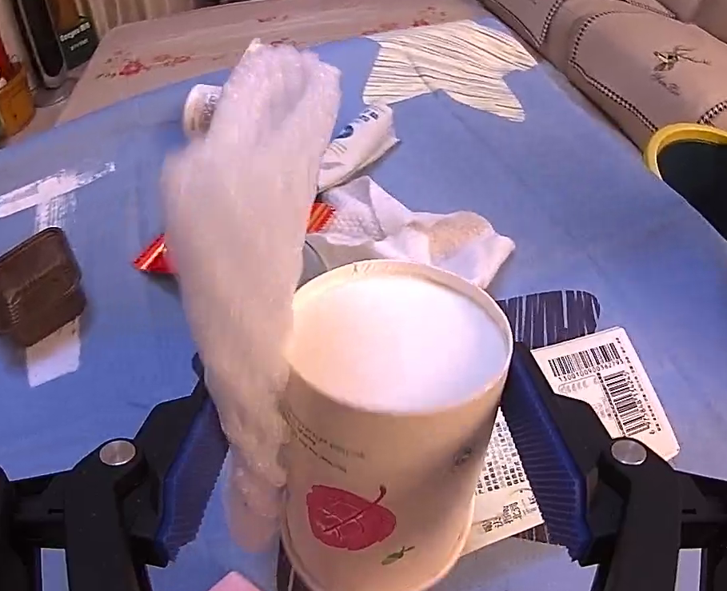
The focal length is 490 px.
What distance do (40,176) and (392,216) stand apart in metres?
0.311

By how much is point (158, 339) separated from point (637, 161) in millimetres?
377

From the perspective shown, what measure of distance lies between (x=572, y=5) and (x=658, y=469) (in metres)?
1.670

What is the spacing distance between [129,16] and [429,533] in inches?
114.95

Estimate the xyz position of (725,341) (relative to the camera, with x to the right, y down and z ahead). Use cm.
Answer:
(22.4, 3.6, 24.5)

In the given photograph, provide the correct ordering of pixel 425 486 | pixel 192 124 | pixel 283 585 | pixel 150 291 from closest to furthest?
pixel 425 486 < pixel 283 585 < pixel 150 291 < pixel 192 124

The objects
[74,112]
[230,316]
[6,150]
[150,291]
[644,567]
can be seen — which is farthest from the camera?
[74,112]

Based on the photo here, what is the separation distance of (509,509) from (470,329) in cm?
10.9

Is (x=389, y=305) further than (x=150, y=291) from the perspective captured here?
No

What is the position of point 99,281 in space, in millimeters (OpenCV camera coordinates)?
(-171, -5, 287)

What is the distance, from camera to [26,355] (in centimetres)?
25.1

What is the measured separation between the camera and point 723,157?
46.1 centimetres

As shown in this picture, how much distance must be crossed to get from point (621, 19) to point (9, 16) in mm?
2536

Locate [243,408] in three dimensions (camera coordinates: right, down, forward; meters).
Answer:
(-0.023, 0.022, 0.090)

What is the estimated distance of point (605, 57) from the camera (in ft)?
3.815

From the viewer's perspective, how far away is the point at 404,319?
0.370ft

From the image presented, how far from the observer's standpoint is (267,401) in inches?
3.68

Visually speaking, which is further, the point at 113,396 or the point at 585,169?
the point at 585,169

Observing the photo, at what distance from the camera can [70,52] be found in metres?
2.009

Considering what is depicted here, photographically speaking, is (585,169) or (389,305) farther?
(585,169)

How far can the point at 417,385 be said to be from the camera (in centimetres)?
9.9

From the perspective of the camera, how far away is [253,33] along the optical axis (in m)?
1.736

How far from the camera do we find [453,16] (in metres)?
1.781
